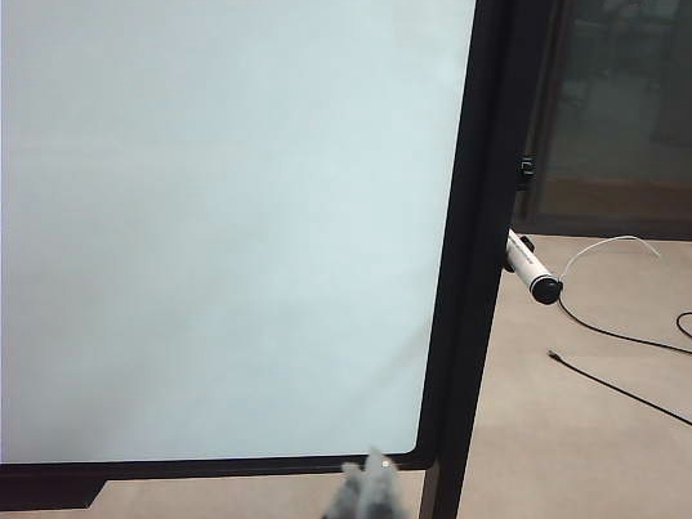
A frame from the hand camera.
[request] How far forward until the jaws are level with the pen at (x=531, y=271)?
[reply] Approx. 210 mm
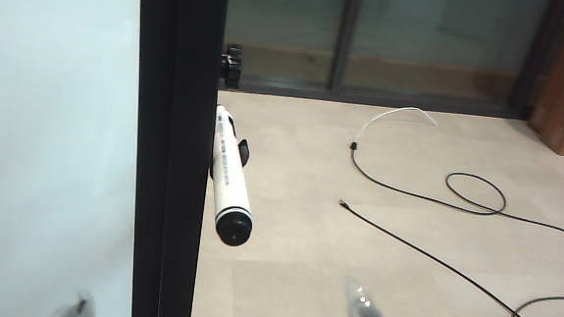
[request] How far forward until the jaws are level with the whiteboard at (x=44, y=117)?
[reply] Approx. 121 mm
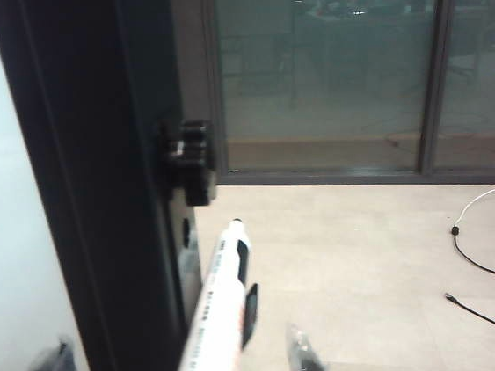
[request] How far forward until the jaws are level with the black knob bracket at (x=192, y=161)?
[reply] Approx. 23 mm
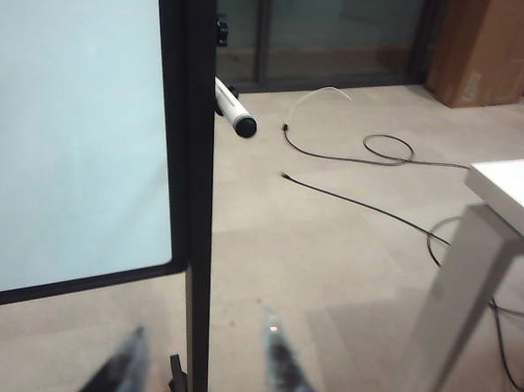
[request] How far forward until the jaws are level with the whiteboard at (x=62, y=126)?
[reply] Approx. 200 mm
